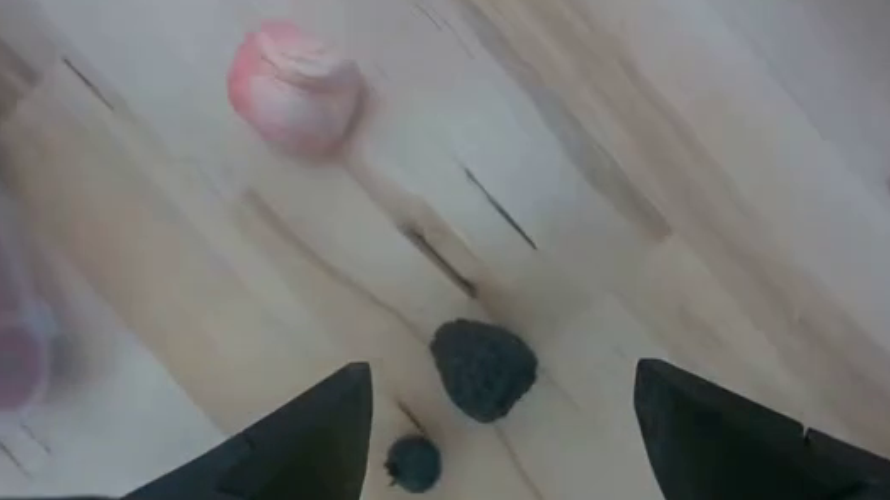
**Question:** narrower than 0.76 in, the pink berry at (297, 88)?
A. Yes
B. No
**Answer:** B

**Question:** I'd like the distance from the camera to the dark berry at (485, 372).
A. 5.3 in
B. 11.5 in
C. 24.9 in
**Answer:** A

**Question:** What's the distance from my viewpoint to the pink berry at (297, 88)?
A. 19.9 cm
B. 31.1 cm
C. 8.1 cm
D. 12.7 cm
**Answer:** D

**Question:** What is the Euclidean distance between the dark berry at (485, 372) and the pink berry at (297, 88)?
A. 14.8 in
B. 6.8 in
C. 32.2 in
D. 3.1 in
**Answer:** D

